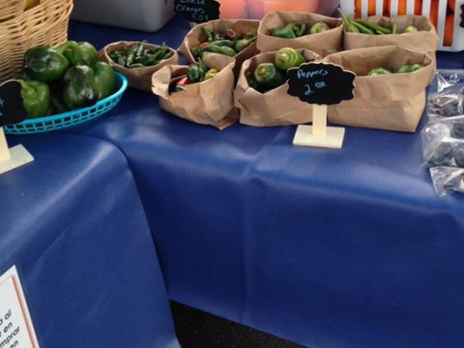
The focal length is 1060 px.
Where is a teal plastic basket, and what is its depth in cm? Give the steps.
Location: (70, 115)
Edge pixels: (5, 132), (126, 88)
Size in the image = √((126 - 5)² + (132 - 88)²) = 129 px
Real size ≈ 21.6 cm
Distance from the camera = focal length × real size / size in the image = 1060 × 21.6 / 129 = 177.5 cm
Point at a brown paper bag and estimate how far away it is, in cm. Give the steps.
Location: (382, 89)
Edge pixels: (329, 106), (431, 77)
Size in the image = √((431 - 329)² + (106 - 77)²) = 106 px
Real size ≈ 16.8 cm
Distance from the camera = focal length × real size / size in the image = 1060 × 16.8 / 106 = 168.0 cm
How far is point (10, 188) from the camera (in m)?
1.660
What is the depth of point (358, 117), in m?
1.711
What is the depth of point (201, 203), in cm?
173.9
